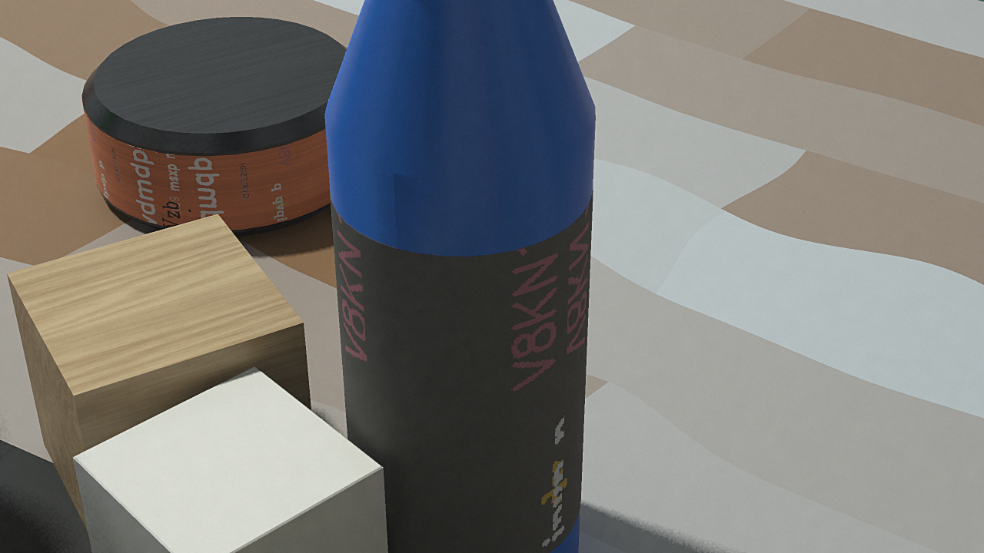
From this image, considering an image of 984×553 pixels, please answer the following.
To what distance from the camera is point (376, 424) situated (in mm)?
308

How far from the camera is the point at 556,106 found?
0.895ft

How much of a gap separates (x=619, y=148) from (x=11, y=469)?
220 millimetres

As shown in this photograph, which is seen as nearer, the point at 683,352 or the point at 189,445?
the point at 189,445

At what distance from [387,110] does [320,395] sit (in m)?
0.143

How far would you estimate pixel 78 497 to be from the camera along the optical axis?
1.158ft

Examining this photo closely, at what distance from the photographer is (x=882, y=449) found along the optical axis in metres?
0.378

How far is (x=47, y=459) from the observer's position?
376mm

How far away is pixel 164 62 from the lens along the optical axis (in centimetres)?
47.4

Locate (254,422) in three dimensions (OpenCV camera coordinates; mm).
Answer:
(-49, 30, 319)

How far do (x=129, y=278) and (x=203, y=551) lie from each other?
0.278 feet

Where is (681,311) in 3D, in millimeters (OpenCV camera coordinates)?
(52, 10, 426)

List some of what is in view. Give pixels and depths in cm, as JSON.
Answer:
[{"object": "can", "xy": [215, 124], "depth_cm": 44.2}]

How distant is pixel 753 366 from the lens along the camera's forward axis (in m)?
0.406

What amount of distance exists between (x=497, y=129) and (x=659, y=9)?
335 mm

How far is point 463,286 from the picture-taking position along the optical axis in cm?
28.1

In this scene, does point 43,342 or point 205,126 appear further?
point 205,126

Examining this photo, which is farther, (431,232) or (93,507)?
(93,507)
